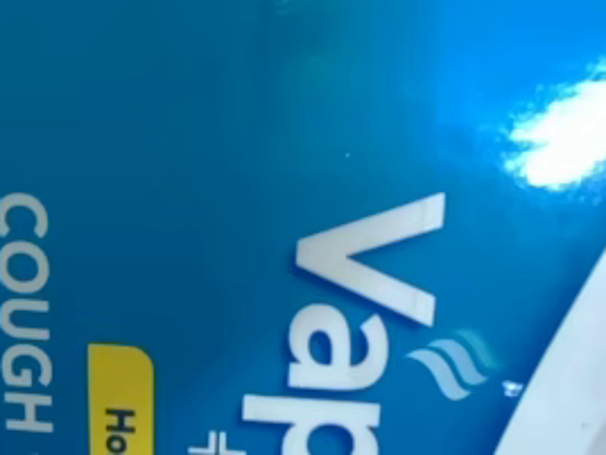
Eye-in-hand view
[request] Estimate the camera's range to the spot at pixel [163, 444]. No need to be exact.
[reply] About 6 cm.
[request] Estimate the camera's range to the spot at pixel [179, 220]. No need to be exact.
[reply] About 6 cm.
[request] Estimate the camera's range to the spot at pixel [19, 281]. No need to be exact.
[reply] About 6 cm.
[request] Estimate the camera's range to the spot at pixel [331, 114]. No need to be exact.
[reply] About 6 cm.
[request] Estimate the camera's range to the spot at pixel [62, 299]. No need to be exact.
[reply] About 6 cm.
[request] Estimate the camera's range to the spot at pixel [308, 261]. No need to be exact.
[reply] About 6 cm.
